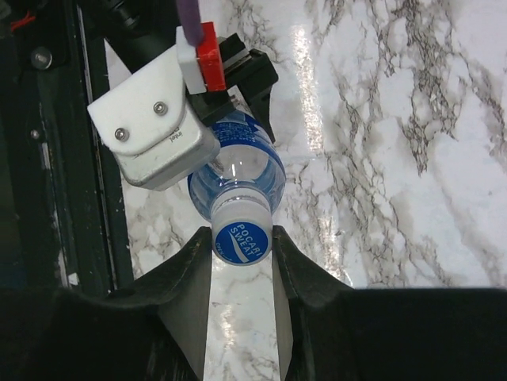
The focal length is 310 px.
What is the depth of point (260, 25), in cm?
38.0
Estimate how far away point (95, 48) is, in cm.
40.9
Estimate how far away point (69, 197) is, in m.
0.424
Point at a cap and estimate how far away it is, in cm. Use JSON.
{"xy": [242, 220], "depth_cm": 13.3}
